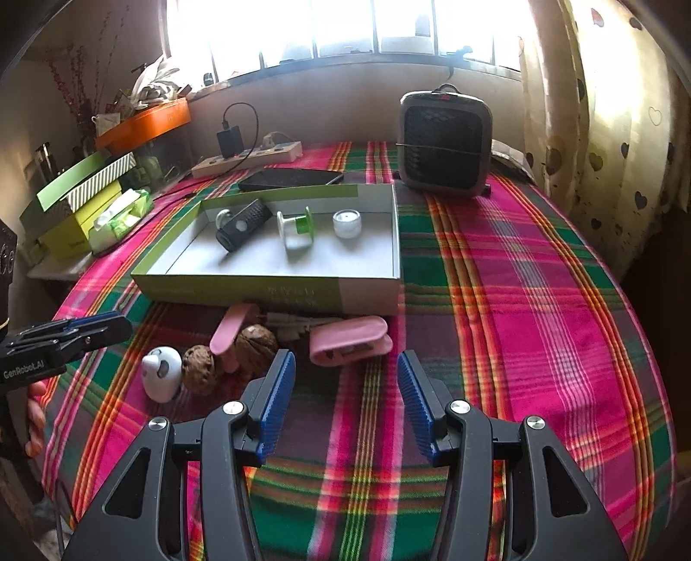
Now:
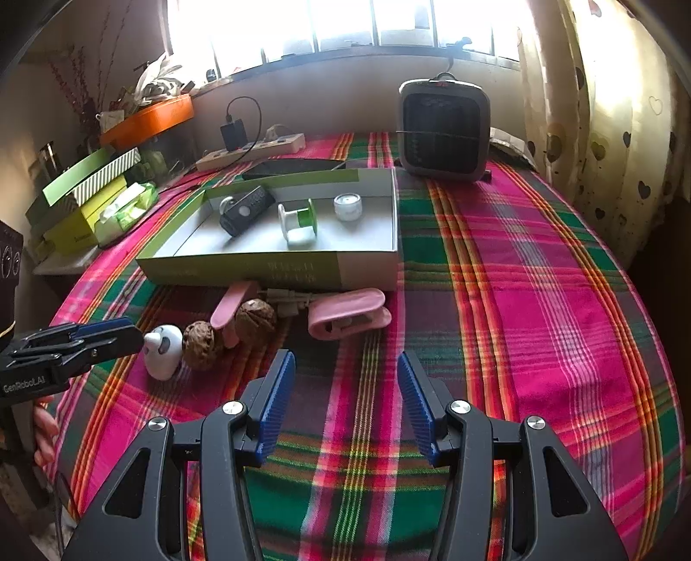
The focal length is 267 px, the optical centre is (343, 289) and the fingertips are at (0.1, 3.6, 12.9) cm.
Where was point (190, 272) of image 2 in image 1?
[187, 291]
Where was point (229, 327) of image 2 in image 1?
[229, 353]
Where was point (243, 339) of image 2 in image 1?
[244, 364]
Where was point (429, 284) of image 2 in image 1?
[429, 308]
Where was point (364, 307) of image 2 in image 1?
[366, 336]
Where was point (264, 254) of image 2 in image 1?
[263, 277]
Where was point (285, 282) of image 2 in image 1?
[285, 305]
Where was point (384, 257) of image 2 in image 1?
[385, 284]
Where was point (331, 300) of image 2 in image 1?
[333, 327]
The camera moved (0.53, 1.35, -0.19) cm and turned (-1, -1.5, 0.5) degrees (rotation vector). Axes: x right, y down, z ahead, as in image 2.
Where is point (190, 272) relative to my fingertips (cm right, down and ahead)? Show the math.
Match in image 1: (187, 291)
Lens distortion: too large to triangulate
Depth: about 19.8 cm
Right of the camera: about -12.9 cm
Down from the camera: about -1.4 cm
From the fingertips = (right, down, depth) - fingertips = (-12.9, -1.4, 19.8) - (0.1, 3.6, 12.9) = (-13.0, -5.0, 6.9) cm
Is that point where the fingertips would close? no
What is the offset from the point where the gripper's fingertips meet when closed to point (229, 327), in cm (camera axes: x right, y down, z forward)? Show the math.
Match in image 1: (229, 353)
Lens distortion: too large to triangulate
Depth: about 15.5 cm
Right of the camera: about -7.1 cm
Down from the camera: about 2.4 cm
From the fingertips = (right, down, depth) - fingertips = (-7.1, 2.4, 15.5) - (0.1, 3.6, 12.9) = (-7.2, -1.2, 2.6) cm
Is that point where the fingertips would close? no
